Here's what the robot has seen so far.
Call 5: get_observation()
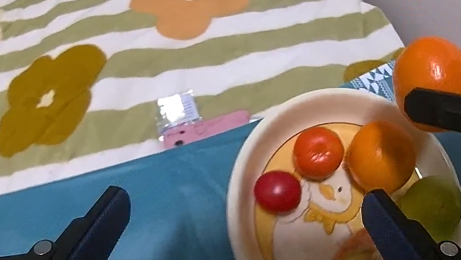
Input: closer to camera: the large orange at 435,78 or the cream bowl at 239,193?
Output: The large orange.
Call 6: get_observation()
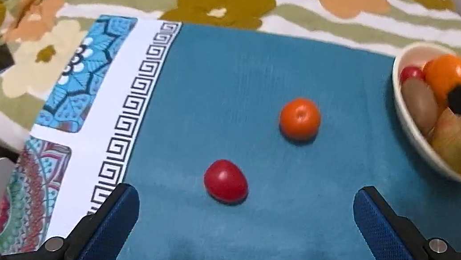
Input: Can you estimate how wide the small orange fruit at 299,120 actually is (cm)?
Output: About 3.7 centimeters.
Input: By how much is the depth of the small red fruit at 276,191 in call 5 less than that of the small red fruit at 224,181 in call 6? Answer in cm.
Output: 2.8 centimeters.
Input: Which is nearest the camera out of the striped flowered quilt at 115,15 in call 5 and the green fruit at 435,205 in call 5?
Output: The green fruit.
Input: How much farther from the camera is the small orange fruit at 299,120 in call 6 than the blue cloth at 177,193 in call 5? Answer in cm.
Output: 3.3 centimeters.
